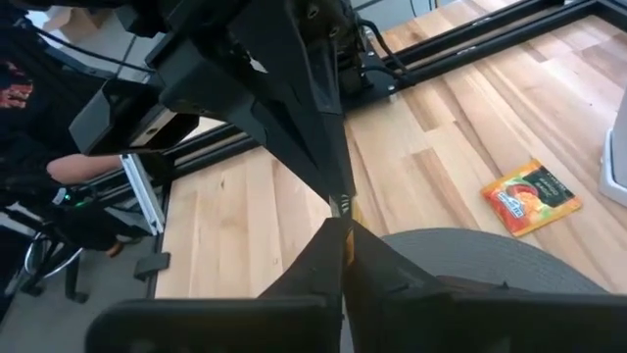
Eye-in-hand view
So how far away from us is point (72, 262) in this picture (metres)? 1.661 metres
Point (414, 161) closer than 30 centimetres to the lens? no
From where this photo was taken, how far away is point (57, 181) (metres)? 0.592 metres
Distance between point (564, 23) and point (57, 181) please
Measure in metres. 0.897 metres
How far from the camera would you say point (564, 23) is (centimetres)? 46.6 centimetres
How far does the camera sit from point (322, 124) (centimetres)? 11.8 centimetres
